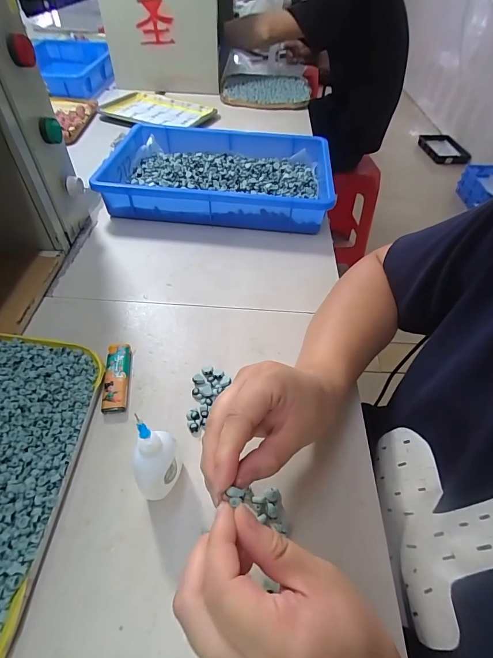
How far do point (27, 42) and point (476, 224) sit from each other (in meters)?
0.477

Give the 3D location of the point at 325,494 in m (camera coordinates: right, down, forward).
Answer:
(0.068, 0.143, 0.292)

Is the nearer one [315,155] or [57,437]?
[57,437]

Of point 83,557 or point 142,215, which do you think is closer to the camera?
point 83,557

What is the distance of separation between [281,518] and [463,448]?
147 millimetres

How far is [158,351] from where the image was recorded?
0.381 meters

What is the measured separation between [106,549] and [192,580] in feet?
0.434

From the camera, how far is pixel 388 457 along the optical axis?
0.975 ft

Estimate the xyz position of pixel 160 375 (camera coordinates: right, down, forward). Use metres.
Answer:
(-0.091, 0.049, 0.361)

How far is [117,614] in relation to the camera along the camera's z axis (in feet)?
0.765

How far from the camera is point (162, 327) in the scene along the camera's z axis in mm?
403

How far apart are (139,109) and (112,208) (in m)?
0.507

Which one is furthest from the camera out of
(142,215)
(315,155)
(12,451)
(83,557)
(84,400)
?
(315,155)

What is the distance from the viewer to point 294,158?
0.646 meters

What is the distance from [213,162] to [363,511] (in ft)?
1.973

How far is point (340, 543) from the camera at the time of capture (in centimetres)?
26.9

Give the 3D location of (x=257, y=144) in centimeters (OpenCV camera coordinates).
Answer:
(2.0, -35.1, 64.4)

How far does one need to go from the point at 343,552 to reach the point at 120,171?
2.031 feet

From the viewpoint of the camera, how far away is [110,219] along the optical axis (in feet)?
1.795

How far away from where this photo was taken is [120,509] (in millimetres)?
277

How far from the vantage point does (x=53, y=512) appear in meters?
0.263

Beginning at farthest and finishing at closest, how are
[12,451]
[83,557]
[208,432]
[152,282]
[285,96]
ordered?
[285,96] > [152,282] > [12,451] > [83,557] > [208,432]

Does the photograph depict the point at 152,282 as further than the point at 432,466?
Yes
